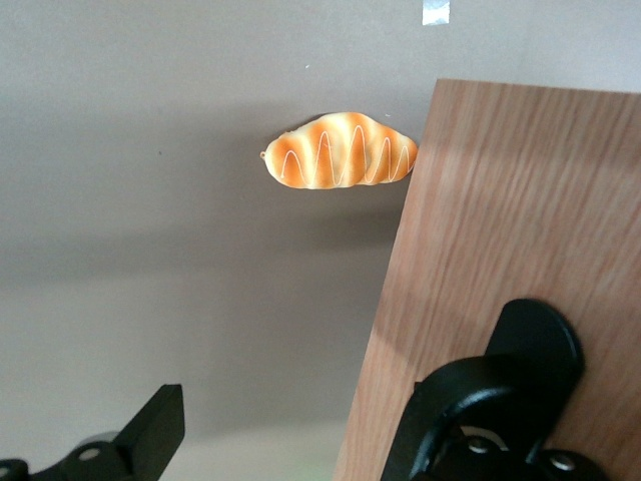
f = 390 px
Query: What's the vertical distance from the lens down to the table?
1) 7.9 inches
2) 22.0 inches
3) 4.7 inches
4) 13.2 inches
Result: 4) 13.2 inches
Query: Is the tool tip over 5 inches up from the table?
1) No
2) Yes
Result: 2) Yes
